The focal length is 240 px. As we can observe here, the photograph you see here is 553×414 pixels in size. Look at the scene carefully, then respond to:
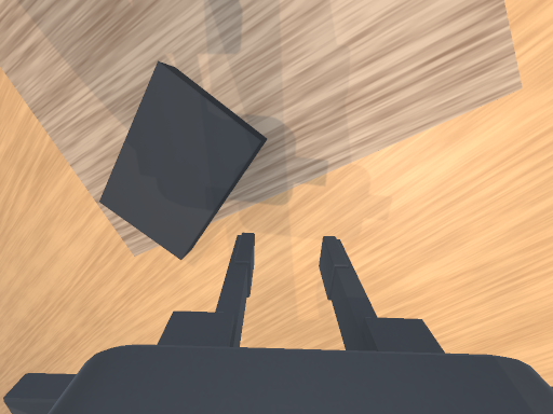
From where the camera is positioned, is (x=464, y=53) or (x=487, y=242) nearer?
(x=464, y=53)

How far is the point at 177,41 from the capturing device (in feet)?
0.609

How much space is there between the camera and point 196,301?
274 mm

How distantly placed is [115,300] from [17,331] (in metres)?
0.206

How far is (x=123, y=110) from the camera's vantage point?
21.2cm

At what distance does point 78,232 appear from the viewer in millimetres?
270

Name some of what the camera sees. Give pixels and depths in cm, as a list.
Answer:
- box (178, 161): 19.4 cm

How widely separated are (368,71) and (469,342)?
0.261m

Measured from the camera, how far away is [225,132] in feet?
0.588

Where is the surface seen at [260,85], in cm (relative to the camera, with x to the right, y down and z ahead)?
(-1.2, -9.4, 18.6)

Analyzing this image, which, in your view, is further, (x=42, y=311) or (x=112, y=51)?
(x=42, y=311)

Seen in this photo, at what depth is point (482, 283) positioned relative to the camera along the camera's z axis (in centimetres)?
20.8

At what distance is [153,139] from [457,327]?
0.317 metres

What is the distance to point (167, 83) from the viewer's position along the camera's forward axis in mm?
175

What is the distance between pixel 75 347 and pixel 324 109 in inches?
17.98

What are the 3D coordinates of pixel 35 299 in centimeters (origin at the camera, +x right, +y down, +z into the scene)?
(-32.4, 12.4, 32.4)

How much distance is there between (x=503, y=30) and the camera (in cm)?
15.1
